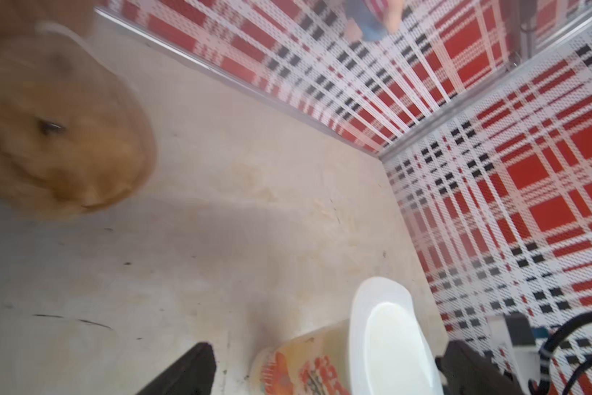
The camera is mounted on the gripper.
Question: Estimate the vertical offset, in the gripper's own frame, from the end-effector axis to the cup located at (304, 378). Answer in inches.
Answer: Go 4.5 inches down.

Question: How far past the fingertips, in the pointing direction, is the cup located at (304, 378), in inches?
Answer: It's 2.4 inches.

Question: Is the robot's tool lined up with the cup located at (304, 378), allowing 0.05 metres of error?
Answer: No

